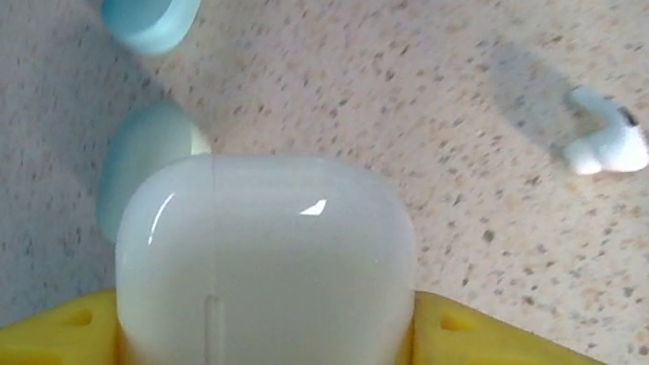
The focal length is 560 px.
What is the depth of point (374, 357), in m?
0.075
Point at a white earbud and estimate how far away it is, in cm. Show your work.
Pixel: (614, 148)
Opposite edges: (607, 100), (607, 171)
Span in pixels = 171 − 100 = 71 px
True span ≈ 2.3 cm
Depth = focal length × true span ÷ span in pixels = 560 × 2.3 ÷ 71 = 18.1 cm
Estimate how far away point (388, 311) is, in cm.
7.4
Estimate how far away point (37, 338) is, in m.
0.072
